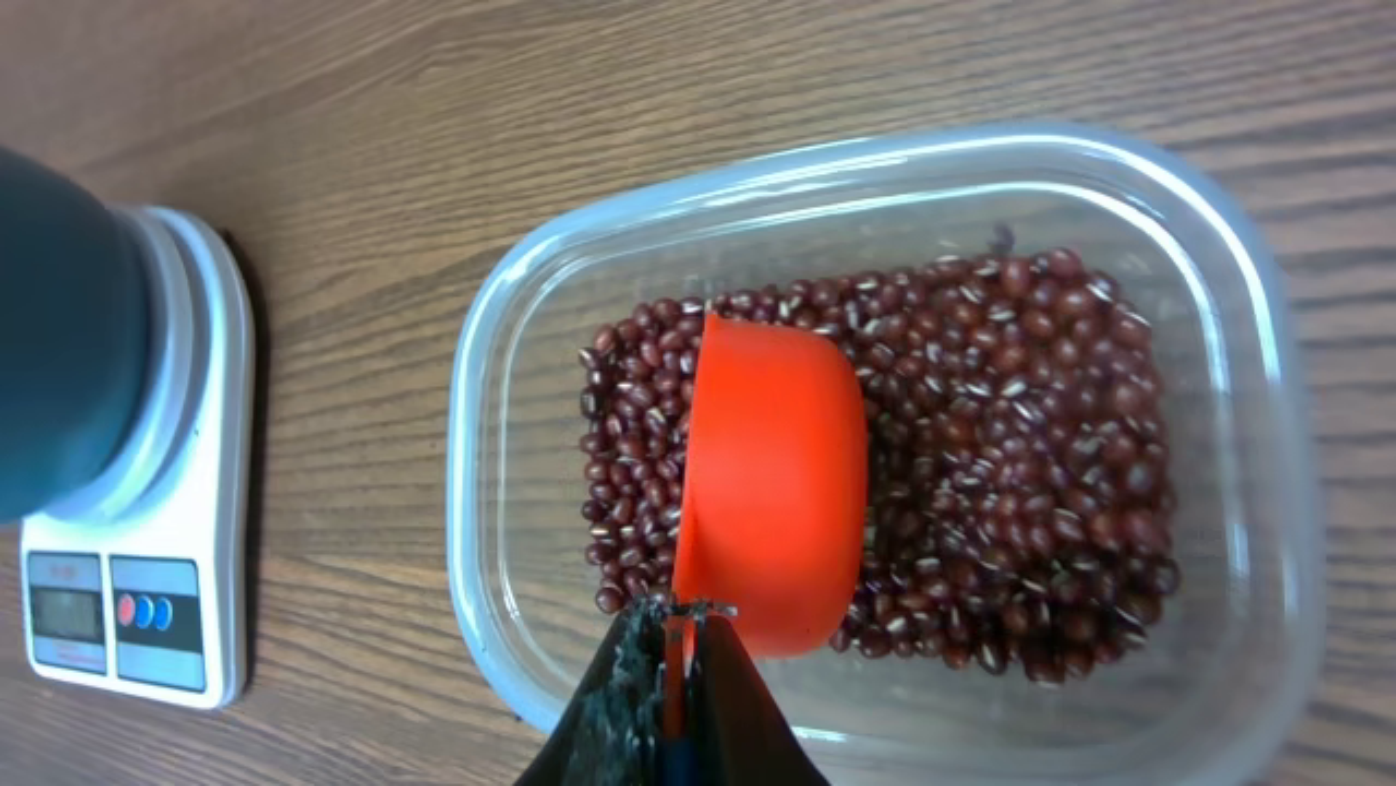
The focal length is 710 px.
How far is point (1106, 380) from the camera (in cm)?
13.6
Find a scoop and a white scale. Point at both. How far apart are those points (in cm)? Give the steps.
Scoop: pixel (768, 555), depth ≈ 12.0 cm
White scale: pixel (127, 549), depth ≈ 31.1 cm
Offset across the image ≈ 26.6 cm
Depth offset = 31.1 - 12.0 = 19.1 cm
Distance = sqrt(offset across the image^2 + depth offset^2) = sqrt(26.6^2 + 19.1^2) = 32.7 cm
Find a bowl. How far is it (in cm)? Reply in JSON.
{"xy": [1181, 717], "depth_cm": 15.7}
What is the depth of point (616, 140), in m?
0.243
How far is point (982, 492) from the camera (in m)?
0.155
